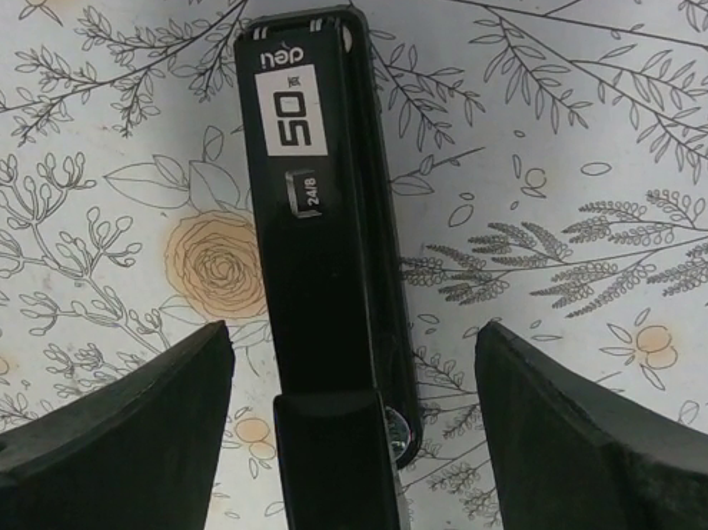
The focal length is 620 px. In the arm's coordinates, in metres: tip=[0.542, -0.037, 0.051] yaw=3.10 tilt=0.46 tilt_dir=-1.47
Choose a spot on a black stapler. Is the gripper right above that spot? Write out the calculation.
Black stapler: at (346, 412)
Spot straight below the gripper: (351, 330)
Error right in the image ≈ 0.000 m
Error up in the image ≈ -0.013 m
Image right, in the arm's axes = (cos(yaw), sin(yaw)) = (cos(3.10), sin(3.10)) = (-0.999, 0.042)
Image up, in the arm's axes = (-sin(yaw), cos(yaw)) = (-0.042, -0.999)
Move = error right × image right + error up × image up = 0.000 × (-0.999, 0.042) + (-0.013) × (-0.042, -0.999) = (0.001, 0.013) m
New position = tip + move = (0.542, -0.037) + (0.001, 0.013) = (0.543, -0.024) m
Distance to move = √(0.001² + 0.013²) = 0.013 m
Lined up (within 0.02 m)? 0.013 < 0.02, so yes
